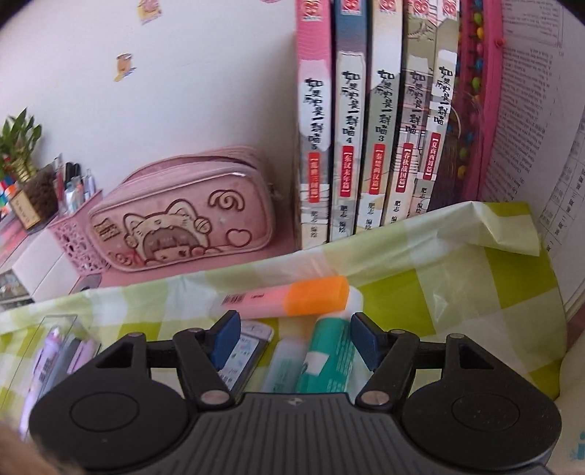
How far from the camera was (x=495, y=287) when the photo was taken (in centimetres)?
15.3

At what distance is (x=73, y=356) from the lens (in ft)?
0.589

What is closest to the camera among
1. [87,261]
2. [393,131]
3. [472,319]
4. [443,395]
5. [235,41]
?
[443,395]

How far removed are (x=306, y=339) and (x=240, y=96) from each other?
0.258 metres

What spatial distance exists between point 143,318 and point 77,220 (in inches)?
6.81

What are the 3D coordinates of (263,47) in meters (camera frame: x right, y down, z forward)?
(-0.033, -0.221, 0.229)

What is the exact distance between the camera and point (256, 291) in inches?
7.88

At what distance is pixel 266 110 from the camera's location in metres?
0.276

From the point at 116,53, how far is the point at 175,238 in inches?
9.89

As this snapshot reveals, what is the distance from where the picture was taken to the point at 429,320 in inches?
6.84

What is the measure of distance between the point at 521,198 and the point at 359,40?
0.164m

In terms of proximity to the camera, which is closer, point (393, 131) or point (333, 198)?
point (393, 131)

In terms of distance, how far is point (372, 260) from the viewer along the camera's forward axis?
17.9 cm

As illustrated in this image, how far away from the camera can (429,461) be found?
0.035m

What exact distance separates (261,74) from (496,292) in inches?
11.86

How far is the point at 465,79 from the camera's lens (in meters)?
0.177

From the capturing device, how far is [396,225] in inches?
6.48

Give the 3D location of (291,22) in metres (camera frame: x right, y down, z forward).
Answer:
(-0.003, -0.244, 0.210)

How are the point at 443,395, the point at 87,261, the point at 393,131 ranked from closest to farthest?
1. the point at 443,395
2. the point at 393,131
3. the point at 87,261

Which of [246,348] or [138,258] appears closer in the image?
[246,348]

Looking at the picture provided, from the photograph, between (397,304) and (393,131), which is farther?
(397,304)

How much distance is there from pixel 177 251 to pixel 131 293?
0.068 metres

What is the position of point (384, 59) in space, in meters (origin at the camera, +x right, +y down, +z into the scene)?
(0.046, -0.100, 0.108)
